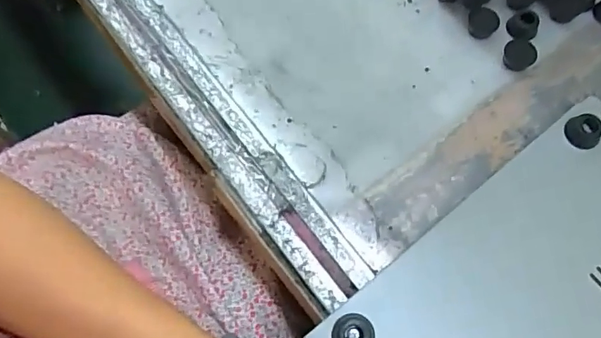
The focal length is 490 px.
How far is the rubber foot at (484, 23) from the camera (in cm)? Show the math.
Endpoints: (484, 6), (484, 39)
Physical size ≈ 2.7 cm
Size in pixels = 39 − 6 = 33 px
Distance = focal length × physical size / size in pixels = 490 × 2.7 / 33 = 40.1 cm
